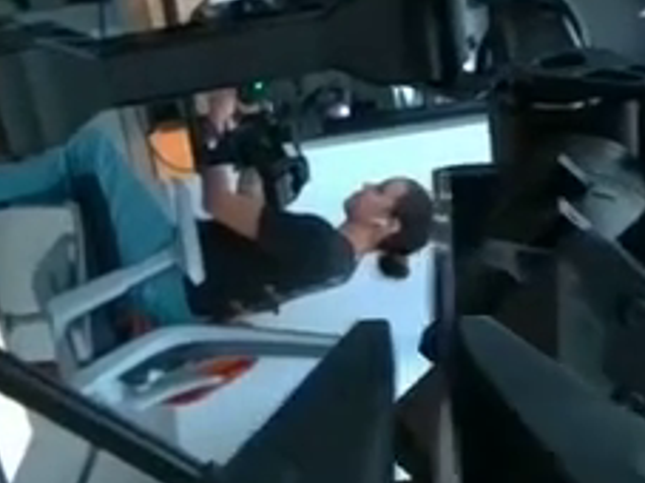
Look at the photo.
Measured from the camera, the farther of point [171, 242] and point [436, 18] is point [171, 242].
Measured from the camera, the farther of point [268, 123] and point [350, 35] is point [268, 123].
Measured from the camera, the farther of point [640, 160] and point [149, 200] is point [149, 200].
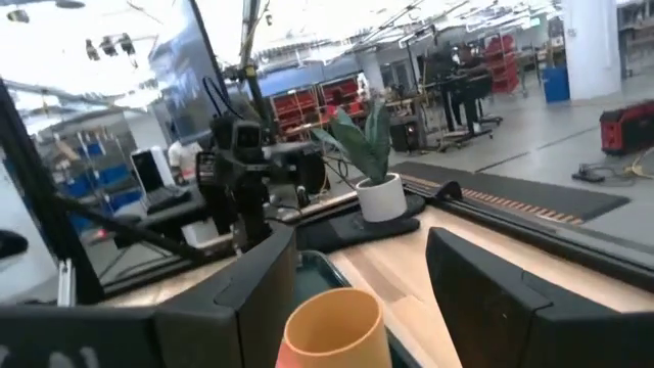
Measured from the camera, the farther of point [445, 46] and point [571, 169] is point [445, 46].
Measured from the camera, the farther of point [597, 183] and point [57, 277] is point [597, 183].
Measured from the camera, the farther of point [461, 278] and point [581, 194] is point [581, 194].
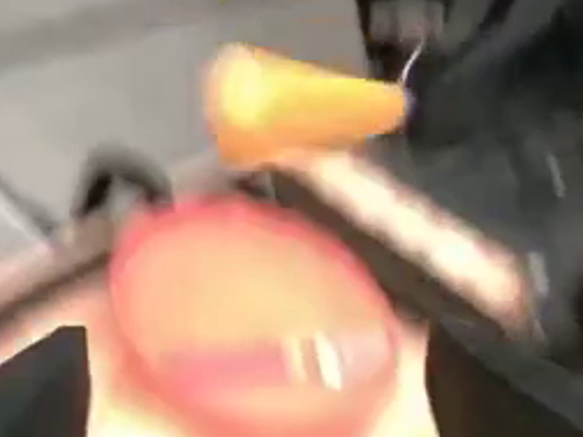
Measured from the camera, the farther of point [521, 301] and point [274, 8] is point [274, 8].
Measured from the camera, the farther of point [327, 331] and point [524, 197] is point [524, 197].
Measured from the camera, the farther of point [61, 193] and point [436, 269] is point [61, 193].
